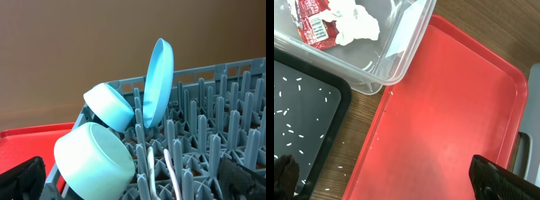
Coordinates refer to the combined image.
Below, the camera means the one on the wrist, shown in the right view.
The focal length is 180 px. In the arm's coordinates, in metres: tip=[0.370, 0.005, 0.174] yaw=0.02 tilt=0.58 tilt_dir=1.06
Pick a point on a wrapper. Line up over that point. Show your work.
Wrapper: at (311, 22)
Going straight down, the gripper lands at: (344, 127)
Gap right in the image: about -0.048 m
Gap up in the image: about 0.141 m
Image right, in the arm's axes = (cos(yaw), sin(yaw)) = (cos(0.02), sin(0.02)) = (1.000, 0.020)
Image up, in the arm's axes = (-sin(yaw), cos(yaw)) = (-0.020, 1.000)
Move = gap right * image right + gap up * image up = -0.048 * (1.000, 0.020) + 0.141 * (-0.020, 1.000) = (-0.051, 0.140) m
New position = tip + move = (0.370, 0.005) + (-0.051, 0.140) = (0.319, 0.145) m
Distance to move = sqrt((-0.051)^2 + 0.140^2) = 0.149 m
Lined up before the move (within 0.02 m)? 0.149 >= 0.02, so no
